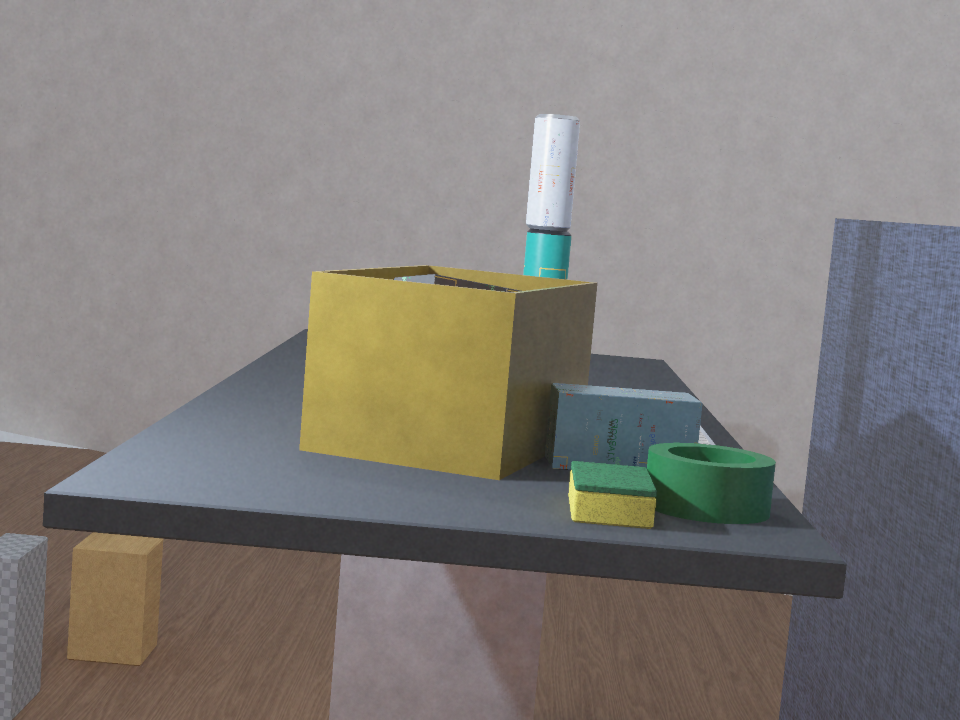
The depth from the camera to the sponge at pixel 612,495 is 3.8 feet.
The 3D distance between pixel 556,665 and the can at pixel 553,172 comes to 7.4 feet.
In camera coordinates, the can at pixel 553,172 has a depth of 5.5 feet.
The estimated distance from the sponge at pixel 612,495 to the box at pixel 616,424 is 0.8 feet.
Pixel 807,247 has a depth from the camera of 14.7 feet.
